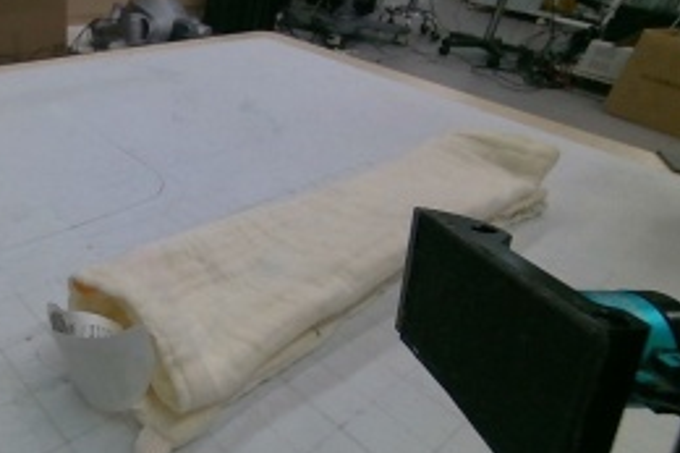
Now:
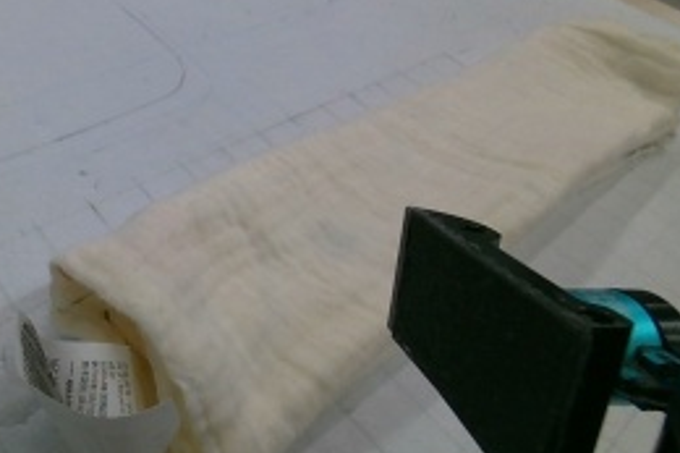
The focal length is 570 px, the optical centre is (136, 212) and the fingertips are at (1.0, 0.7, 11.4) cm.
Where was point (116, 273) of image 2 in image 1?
[110, 275]
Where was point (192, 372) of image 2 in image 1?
[161, 326]
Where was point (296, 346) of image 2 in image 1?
[239, 328]
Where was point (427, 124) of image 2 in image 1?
[339, 199]
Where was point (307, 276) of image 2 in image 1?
[247, 289]
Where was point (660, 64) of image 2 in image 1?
[518, 153]
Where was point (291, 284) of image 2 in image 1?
[236, 294]
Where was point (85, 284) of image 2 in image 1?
[90, 284]
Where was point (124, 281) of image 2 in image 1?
[114, 278]
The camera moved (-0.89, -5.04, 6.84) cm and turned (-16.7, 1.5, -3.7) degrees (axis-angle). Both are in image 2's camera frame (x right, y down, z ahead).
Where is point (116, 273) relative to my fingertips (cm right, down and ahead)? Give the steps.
Match in image 1: (110, 275)
Lens distortion: small
Without the rotation = (110, 275) rotated by (16.7, -1.5, 3.7) degrees = (96, 105)
Parallax in y = 105 - 273 = -168 px
Pixels from centre = 105 - 212 = -107 px
Depth = (focal length * move down - pixels from centre * move ahead) / parallax = (570 * (-5.04) - (-107) * 6.84) / (-168) = (-2872.8 - (-731.88)) / (-168) = -2140.92 / (-168) = 12.7 cm
Right of the camera = (x - centre x) * depth / focal length = (116 - 136) * 12.7 / 570 = -0.4 cm
Down from the camera = (y - centre y) * depth / focal length = (273 - 212) * 12.7 / 570 = 1.4 cm
Offset = (right, down, depth) - fingertips = (-0.4, 1.4, 12.7) - (1.0, 0.7, 11.4) = (-1.4, 0.7, 1.3) cm
Between the fingers? maybe
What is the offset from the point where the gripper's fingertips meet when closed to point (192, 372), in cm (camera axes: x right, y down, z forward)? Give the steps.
Match in image 1: (161, 326)
Lens distortion: small
Without the rotation = (161, 326) rotated by (16.7, -1.5, 3.7) degrees = (144, 159)
Parallax in y = 159 - 372 = -213 px
Pixels from centre = 159 - 212 = -53 px
Depth = (focal length * move down - pixels from centre * move ahead) / parallax = (570 * (-5.04) - (-53) * 6.84) / (-213) = (-2872.8 - (-362.52)) / (-213) = -2510.28 / (-213) = 11.8 cm
Right of the camera = (x - centre x) * depth / focal length = (192 - 136) * 11.8 / 570 = 1.2 cm
Down from the camera = (y - centre y) * depth / focal length = (372 - 212) * 11.8 / 570 = 3.3 cm
Offset = (right, down, depth) - fingertips = (1.2, 3.3, 11.8) - (1.0, 0.7, 11.4) = (0.2, 2.6, 0.4) cm
Between the fingers? no
